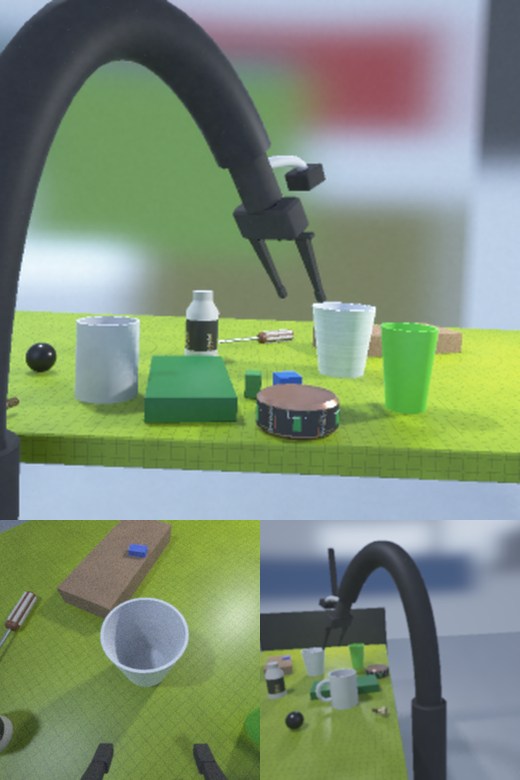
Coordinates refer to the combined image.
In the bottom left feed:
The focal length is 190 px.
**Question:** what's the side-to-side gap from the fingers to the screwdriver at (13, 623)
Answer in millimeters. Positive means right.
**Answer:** -221

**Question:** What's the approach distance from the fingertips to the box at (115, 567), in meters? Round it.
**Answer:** 0.22

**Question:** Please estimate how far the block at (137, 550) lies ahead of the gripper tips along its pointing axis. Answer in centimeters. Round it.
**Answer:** 23

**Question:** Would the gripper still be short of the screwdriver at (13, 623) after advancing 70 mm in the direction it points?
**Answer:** Yes

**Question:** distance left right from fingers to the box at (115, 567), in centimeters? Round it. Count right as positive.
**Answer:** -6

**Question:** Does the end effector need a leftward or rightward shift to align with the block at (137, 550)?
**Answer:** left

